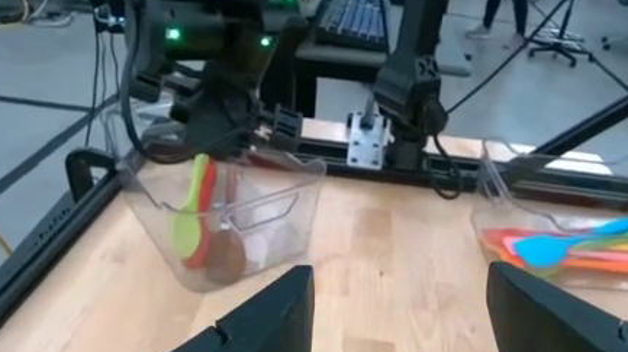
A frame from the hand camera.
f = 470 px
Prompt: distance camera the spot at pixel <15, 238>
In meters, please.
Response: ~1.821 m.

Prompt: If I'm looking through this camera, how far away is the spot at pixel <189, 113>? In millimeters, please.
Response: ~467 mm.

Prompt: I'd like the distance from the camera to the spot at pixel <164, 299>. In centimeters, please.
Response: ~46.4 cm.

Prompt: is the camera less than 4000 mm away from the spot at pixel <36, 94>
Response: Yes.

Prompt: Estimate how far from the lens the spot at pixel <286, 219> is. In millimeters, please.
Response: ~481 mm.

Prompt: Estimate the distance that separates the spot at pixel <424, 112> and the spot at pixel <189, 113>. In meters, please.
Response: ~0.304 m.

